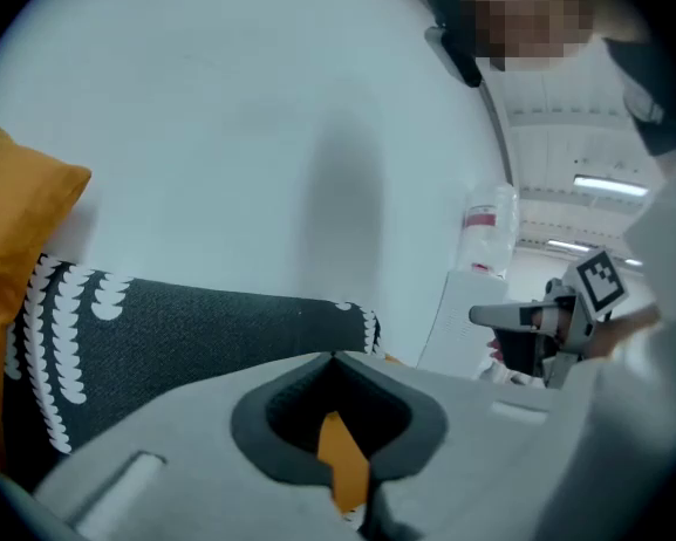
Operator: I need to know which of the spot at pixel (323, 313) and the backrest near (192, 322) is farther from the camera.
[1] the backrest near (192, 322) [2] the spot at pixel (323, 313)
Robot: 2
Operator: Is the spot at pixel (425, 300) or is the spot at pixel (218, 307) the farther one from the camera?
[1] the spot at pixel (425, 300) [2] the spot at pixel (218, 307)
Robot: 1
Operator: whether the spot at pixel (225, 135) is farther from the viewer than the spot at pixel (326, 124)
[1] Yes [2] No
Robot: 2
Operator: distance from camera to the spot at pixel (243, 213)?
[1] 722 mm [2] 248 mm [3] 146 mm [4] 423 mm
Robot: 2
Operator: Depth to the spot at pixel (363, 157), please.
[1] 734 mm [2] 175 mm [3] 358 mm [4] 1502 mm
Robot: 3
